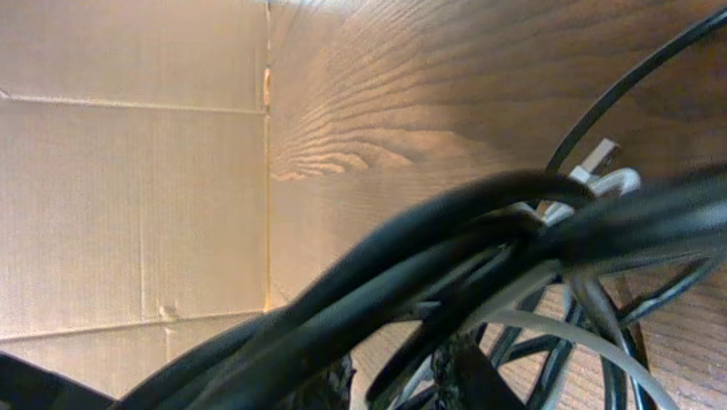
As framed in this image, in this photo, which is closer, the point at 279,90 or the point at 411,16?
the point at 411,16

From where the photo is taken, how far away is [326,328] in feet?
0.219

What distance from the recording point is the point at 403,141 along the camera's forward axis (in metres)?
0.296

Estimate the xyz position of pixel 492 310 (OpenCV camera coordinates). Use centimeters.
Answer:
(2.4, 2.0, 8.2)

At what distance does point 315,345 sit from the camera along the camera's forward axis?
2.57 inches

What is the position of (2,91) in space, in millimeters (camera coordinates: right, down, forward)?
(-543, -170, 667)

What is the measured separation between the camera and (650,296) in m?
0.134

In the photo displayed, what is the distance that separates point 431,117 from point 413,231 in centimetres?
19.5

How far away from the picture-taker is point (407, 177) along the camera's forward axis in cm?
29.2

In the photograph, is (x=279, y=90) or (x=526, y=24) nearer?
(x=526, y=24)

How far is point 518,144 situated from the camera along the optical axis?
7.47 inches

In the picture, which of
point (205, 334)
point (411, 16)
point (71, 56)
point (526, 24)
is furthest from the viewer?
point (205, 334)

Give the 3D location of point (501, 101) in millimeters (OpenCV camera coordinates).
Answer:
(65, -49, 200)

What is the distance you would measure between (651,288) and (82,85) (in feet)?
2.670

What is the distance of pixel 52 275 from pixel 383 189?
0.647 metres

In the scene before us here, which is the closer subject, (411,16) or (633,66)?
(633,66)

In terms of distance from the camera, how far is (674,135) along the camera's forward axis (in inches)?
4.97

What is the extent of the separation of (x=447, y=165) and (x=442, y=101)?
38 millimetres

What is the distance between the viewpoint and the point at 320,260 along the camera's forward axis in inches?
19.51

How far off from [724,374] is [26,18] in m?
0.888

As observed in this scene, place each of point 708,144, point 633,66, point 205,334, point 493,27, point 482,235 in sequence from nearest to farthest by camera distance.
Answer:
point 482,235
point 708,144
point 633,66
point 493,27
point 205,334

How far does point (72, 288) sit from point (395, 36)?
691mm

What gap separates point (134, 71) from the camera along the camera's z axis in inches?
28.63
